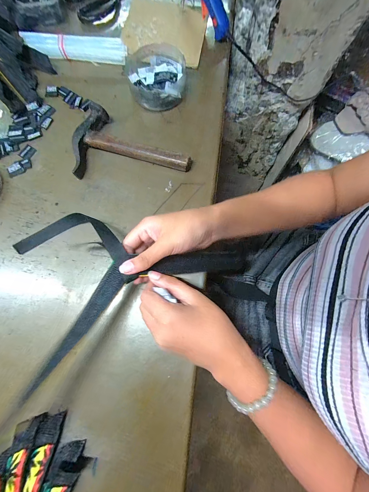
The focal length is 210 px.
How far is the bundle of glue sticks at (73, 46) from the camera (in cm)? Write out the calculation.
Opposite edges: (24, 43), (127, 52)
True span ≈ 19.0 cm
Apparent span = √((127 - 24)² + (52 - 43)²) = 103 px
Distance from the camera = focal length × true span / apparent span = 210 × 19.0 / 103 = 38.7 cm
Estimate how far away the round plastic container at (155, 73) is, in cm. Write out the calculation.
Opposite edges: (155, 43), (155, 111)
True span ≈ 11.6 cm
Apparent span = 111 - 43 = 68 px
Distance from the camera = focal length × true span / apparent span = 210 × 11.6 / 68 = 35.8 cm
